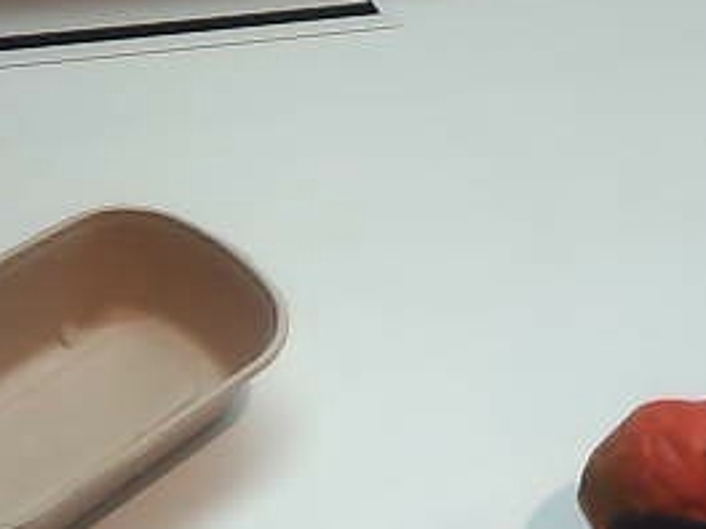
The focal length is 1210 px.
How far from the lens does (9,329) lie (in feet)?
1.659

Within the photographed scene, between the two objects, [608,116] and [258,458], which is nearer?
[258,458]

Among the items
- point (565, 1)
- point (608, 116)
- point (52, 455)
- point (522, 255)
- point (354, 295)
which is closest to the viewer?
point (52, 455)

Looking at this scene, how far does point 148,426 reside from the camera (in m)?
0.504

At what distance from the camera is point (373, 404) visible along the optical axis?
0.536 metres

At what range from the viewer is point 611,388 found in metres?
0.569

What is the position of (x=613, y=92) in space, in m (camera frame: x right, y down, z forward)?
(0.158, -0.104, 0.756)

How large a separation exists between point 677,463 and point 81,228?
26.2cm

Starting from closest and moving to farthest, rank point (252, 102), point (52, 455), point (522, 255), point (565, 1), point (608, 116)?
point (52, 455), point (522, 255), point (252, 102), point (608, 116), point (565, 1)

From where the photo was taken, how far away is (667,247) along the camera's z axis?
0.655m

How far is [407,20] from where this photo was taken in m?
0.778

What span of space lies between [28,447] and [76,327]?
2.65 inches

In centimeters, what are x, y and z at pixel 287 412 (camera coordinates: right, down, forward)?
(-2.8, 6.5, 52.4)

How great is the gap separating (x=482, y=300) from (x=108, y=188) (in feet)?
0.645

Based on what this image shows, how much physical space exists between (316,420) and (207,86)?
24.6 cm

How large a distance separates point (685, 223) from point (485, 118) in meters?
0.128

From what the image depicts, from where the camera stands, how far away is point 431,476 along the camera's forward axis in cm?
51.2

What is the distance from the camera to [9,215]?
0.587 m

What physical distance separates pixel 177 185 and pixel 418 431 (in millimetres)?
190

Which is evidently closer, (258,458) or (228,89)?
(258,458)

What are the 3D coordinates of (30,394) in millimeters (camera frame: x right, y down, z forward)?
(-136, 55, 506)

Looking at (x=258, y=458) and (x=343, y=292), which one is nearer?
(x=258, y=458)

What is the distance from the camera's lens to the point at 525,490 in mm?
516
